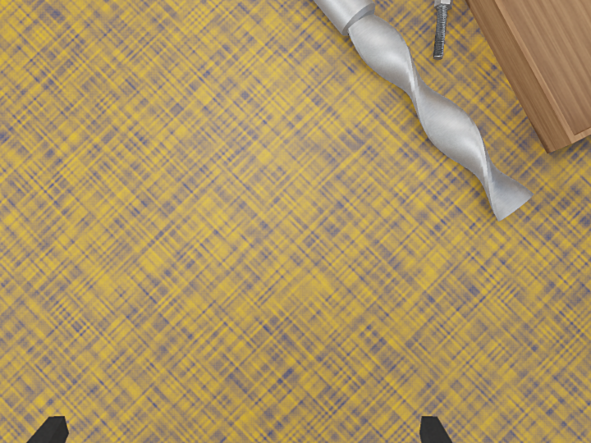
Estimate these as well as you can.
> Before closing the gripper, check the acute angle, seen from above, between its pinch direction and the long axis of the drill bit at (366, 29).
51°
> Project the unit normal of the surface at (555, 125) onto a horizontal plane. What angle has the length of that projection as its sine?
90°
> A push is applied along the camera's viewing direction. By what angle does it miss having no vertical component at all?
86°
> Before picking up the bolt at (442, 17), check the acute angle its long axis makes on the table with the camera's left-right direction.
83°
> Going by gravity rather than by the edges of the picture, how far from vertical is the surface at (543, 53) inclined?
90°
